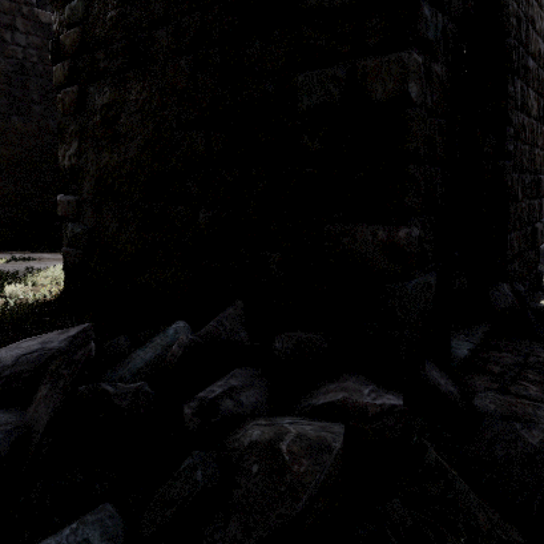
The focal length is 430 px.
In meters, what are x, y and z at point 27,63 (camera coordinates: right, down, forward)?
(-7.49, -6.40, 12.15)

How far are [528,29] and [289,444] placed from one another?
6383 millimetres

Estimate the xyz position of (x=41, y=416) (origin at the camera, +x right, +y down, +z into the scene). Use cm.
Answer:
(-150, 92, 290)

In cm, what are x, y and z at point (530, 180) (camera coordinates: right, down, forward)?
(401, -146, 655)

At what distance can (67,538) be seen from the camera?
233cm

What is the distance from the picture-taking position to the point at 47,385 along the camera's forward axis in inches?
119

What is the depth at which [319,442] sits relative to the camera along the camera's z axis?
233 centimetres

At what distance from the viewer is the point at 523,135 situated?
19.4 feet

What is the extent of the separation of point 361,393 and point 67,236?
19.0 feet

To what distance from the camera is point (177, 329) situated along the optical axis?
3837mm

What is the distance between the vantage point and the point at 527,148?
6.19 m

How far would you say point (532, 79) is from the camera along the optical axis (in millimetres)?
6042

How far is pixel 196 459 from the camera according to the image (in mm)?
2322

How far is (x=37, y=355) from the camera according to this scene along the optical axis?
3.58 m
